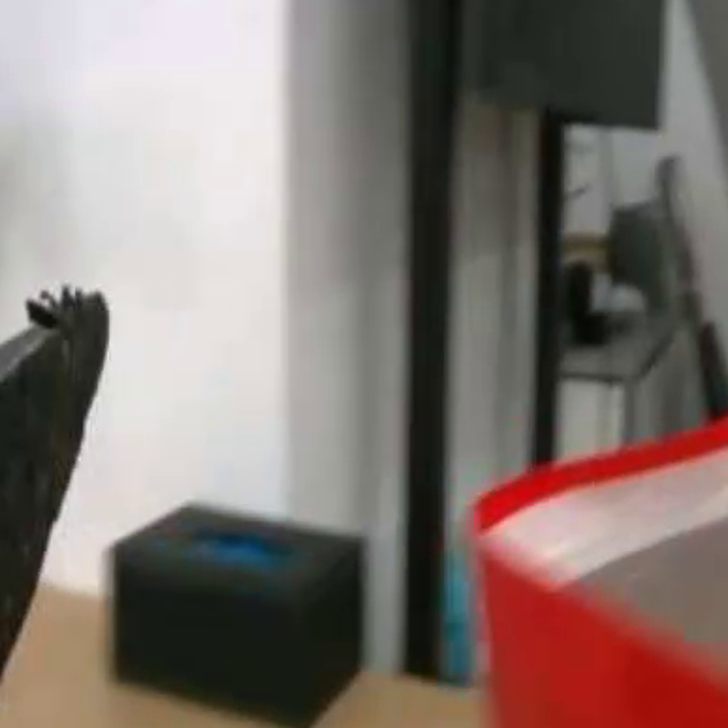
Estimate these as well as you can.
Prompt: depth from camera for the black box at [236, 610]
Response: I'd estimate 0.769 m.

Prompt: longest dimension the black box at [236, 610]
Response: I'd say 0.221 m.

